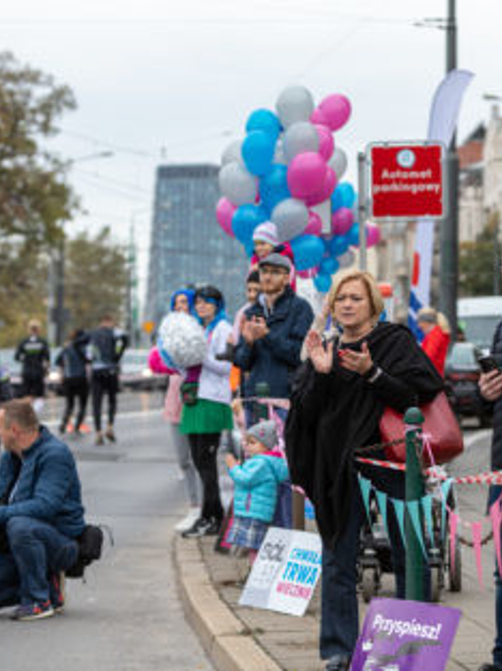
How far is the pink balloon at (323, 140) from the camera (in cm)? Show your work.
Endpoints: (323, 125), (327, 160)
Physical size ≈ 32.6 cm
Size in pixels = √((327 - 323)² + (160 - 125)²) = 35 px
Focal length ≈ 1580 px
Distance from the camera = focal length × physical size / size in pixels = 1580 × 32.6 / 35 = 1471.7 cm
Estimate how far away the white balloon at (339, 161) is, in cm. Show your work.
Endpoints: (337, 147), (337, 179)
Physical size ≈ 31.7 cm
Size in pixels = 179 - 147 = 32 px
Distance from the camera = focal length × physical size / size in pixels = 1580 × 31.7 / 32 = 1565.2 cm
